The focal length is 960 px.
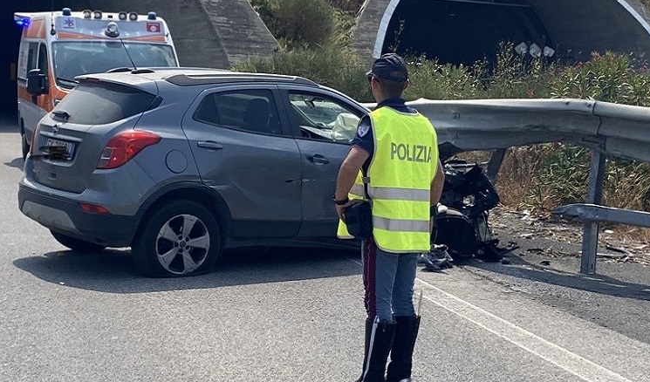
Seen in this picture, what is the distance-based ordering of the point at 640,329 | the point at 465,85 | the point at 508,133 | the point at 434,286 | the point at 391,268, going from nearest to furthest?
1. the point at 391,268
2. the point at 640,329
3. the point at 434,286
4. the point at 508,133
5. the point at 465,85

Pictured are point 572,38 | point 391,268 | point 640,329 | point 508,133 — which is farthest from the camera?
point 572,38

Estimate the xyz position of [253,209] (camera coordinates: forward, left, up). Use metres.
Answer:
(8.63, 0.64, -0.17)

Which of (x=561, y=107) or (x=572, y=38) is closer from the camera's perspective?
(x=561, y=107)

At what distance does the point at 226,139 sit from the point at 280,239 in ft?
3.46

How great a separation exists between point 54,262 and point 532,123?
4.79 meters

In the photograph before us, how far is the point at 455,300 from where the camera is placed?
7.84m

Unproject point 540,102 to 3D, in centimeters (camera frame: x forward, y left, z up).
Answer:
(938, -211, 87)

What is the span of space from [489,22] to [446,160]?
2956cm

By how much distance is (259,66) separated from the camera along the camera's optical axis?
21.0 meters

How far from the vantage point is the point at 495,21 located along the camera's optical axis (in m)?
38.5

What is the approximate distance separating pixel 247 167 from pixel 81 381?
335 cm

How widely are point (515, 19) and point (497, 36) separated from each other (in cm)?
93

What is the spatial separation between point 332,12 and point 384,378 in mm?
23478

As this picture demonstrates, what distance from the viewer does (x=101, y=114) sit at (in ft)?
27.5

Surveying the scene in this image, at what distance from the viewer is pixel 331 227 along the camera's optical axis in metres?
9.08

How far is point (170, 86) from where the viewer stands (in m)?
8.53

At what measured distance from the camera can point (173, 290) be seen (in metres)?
7.86

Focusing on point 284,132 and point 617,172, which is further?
point 617,172

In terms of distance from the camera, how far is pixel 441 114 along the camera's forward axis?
414 inches

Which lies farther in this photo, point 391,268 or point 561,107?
point 561,107

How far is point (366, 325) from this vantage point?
5.46 meters

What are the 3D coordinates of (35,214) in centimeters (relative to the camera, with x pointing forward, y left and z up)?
(859, 257, -21)
